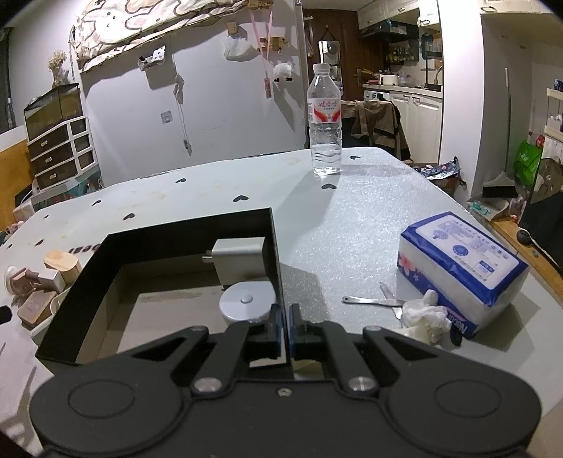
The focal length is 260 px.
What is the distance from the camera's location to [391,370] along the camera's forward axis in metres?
0.061

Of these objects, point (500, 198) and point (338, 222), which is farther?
point (500, 198)

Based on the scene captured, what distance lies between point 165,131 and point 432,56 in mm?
1919

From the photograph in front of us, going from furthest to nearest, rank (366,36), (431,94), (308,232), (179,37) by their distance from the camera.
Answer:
(366,36)
(431,94)
(179,37)
(308,232)

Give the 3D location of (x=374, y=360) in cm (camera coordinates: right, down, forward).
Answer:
(2.7, 3.6, 7.3)

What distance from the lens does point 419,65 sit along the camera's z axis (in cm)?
206.5

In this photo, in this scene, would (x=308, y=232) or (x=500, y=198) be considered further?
(x=500, y=198)

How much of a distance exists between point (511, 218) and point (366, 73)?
2.427 meters

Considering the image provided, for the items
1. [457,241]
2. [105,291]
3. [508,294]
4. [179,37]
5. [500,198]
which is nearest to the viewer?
[508,294]

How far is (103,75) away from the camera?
854 millimetres

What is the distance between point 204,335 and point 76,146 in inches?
54.67

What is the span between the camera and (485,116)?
1057 millimetres

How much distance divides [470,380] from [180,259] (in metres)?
0.286

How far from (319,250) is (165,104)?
45.56 inches

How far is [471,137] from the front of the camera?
1.226 metres

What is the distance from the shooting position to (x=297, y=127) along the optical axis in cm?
116.4

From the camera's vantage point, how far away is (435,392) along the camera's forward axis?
47 millimetres

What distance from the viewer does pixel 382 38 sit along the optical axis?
2215 millimetres

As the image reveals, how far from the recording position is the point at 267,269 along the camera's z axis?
25.5 cm

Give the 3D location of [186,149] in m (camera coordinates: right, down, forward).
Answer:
(-0.495, -0.462, 1.162)

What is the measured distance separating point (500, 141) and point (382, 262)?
1621 mm

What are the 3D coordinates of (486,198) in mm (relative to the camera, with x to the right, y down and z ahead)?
(1282, -292, 1315)

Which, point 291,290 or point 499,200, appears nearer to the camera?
point 291,290
